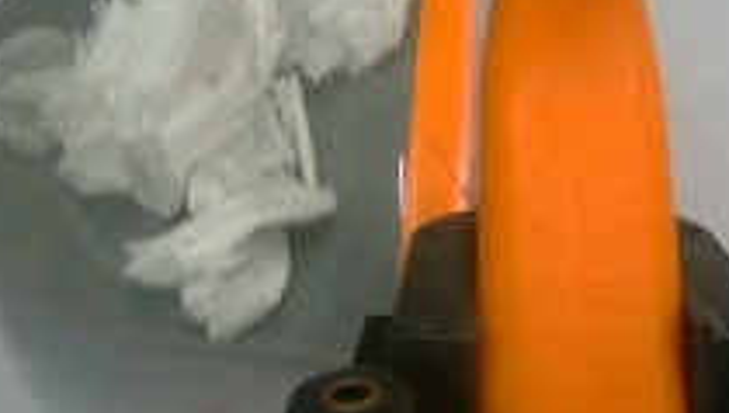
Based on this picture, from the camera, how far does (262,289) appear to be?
235 millimetres

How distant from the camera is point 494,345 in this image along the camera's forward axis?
0.08 m

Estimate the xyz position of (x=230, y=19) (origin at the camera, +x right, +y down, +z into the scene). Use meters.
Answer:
(-0.039, -0.057, 0.241)

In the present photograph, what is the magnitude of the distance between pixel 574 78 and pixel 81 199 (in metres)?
0.20

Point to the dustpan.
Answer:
(81, 248)

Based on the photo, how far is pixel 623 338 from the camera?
7.7cm

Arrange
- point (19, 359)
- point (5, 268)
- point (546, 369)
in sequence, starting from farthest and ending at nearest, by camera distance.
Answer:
point (19, 359), point (5, 268), point (546, 369)

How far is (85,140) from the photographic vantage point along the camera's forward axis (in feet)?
0.79

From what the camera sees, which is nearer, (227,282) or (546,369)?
(546,369)

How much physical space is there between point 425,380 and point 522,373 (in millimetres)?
10

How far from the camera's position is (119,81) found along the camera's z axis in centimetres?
23.6

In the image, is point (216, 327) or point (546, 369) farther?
point (216, 327)

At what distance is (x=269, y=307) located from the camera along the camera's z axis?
0.24 meters

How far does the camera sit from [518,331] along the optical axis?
3.15 inches

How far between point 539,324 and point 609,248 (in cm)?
1.2

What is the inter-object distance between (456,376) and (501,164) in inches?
1.03

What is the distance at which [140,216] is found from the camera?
24.9 centimetres

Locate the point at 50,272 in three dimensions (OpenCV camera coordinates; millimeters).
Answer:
(-89, 19, 235)
